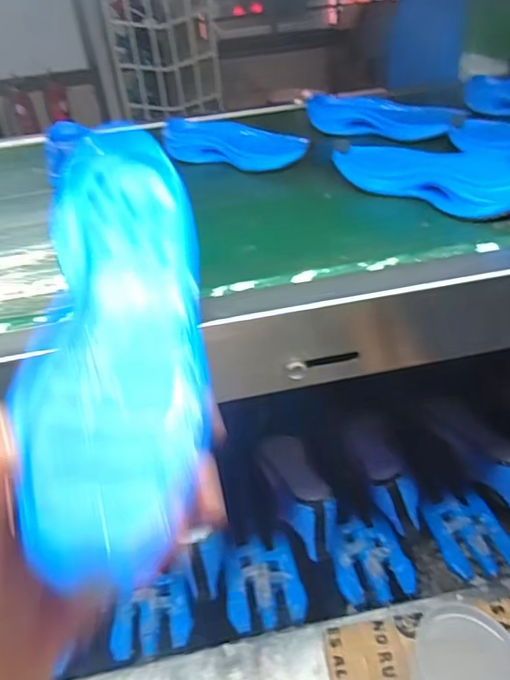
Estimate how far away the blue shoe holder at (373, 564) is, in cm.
64.9
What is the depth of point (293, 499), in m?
0.66
